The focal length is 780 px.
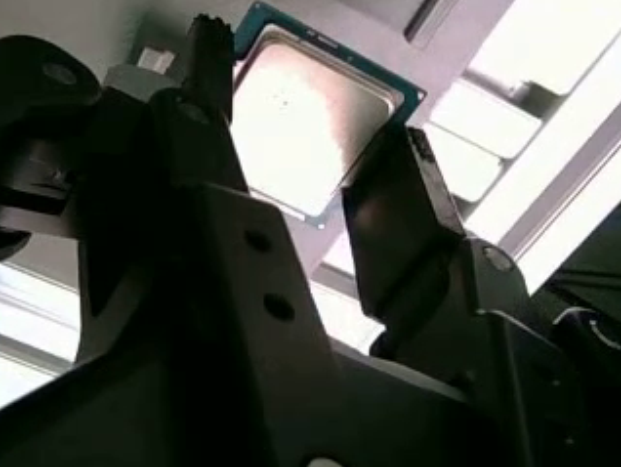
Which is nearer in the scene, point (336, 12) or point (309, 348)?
point (309, 348)

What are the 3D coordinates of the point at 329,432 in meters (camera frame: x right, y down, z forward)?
(0.001, 0.018, 0.071)

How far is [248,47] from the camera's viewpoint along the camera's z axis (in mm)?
138

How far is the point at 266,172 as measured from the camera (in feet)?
0.50

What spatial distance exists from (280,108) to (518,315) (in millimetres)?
58

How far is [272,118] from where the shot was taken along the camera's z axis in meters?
0.15

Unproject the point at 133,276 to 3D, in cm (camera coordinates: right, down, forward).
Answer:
(-2.2, 0.5, 9.6)

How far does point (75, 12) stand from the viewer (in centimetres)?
18.4

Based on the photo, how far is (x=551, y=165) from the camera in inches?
8.93

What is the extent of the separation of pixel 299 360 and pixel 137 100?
0.06 meters

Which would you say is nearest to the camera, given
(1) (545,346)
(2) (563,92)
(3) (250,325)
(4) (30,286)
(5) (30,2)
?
(3) (250,325)

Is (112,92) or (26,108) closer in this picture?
(26,108)

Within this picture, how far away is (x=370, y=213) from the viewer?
0.508 ft

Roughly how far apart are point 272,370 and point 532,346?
4.2 cm

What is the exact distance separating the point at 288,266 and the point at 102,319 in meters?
0.03

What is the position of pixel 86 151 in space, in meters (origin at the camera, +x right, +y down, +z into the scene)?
(-0.032, -0.012, 0.107)

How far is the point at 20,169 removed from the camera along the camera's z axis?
0.339 feet

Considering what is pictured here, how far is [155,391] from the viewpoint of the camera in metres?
0.07

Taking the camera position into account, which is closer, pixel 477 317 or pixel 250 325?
pixel 250 325

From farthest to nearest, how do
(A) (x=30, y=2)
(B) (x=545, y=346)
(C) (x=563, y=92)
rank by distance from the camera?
1. (C) (x=563, y=92)
2. (A) (x=30, y=2)
3. (B) (x=545, y=346)

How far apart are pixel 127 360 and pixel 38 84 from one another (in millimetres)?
45

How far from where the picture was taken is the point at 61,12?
184 mm
